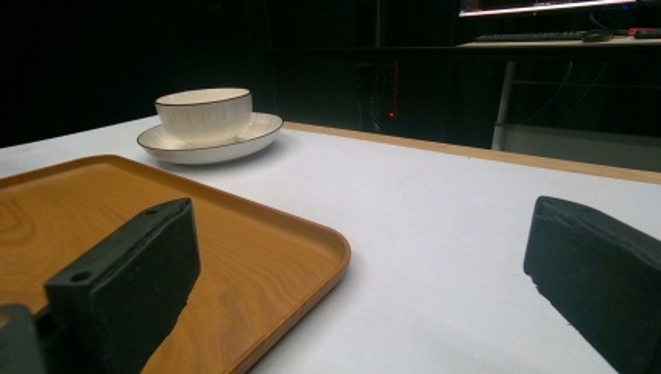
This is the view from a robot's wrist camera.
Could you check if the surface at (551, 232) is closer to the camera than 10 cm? yes
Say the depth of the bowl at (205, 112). It's about 38 cm away.
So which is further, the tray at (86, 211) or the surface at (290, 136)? The surface at (290, 136) sits farther back.
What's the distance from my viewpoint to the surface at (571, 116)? The camera is 157 cm from the surface at (571, 116).
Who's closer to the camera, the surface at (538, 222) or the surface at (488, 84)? The surface at (538, 222) is closer to the camera.
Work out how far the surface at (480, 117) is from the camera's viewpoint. I'd say 154 cm.
